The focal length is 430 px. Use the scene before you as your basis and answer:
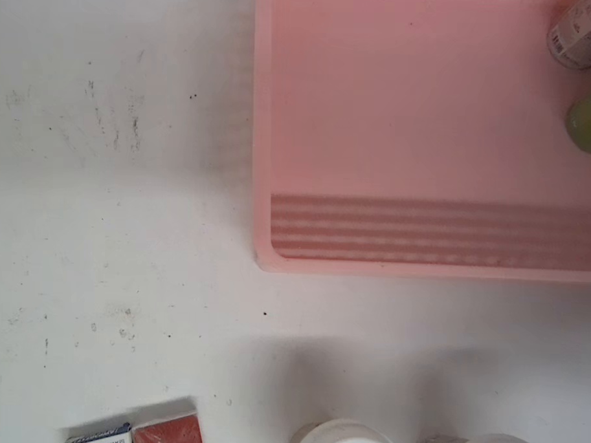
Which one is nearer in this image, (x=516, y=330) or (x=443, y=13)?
(x=516, y=330)

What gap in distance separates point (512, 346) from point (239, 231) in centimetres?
22.1

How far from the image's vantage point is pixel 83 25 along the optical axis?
348 millimetres

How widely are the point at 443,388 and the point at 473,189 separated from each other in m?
0.148

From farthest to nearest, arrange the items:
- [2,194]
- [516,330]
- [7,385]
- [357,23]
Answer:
[357,23] > [516,330] > [2,194] > [7,385]

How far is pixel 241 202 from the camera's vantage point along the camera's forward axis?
1.129ft

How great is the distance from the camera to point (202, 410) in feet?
0.992

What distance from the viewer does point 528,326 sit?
0.373 meters

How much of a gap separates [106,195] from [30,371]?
136 millimetres

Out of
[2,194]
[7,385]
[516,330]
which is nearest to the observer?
[7,385]

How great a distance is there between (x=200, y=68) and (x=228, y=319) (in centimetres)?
19.5

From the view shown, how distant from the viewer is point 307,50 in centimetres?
38.5

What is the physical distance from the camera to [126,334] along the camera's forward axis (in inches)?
11.86

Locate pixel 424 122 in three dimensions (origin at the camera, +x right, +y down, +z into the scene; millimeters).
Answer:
(99, -74, 393)

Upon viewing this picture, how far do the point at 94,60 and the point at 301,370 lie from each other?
286 mm

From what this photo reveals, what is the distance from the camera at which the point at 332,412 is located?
0.324 metres

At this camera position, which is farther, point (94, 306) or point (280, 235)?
point (280, 235)

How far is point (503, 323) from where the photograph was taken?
369 mm

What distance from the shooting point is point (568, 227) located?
0.399 m

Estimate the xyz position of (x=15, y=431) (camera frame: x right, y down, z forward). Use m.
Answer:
(-0.198, 0.140, 0.268)

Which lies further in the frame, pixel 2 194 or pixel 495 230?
pixel 495 230

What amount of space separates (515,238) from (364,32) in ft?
0.653

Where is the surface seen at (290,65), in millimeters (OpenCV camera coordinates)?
(-8, -121, 379)
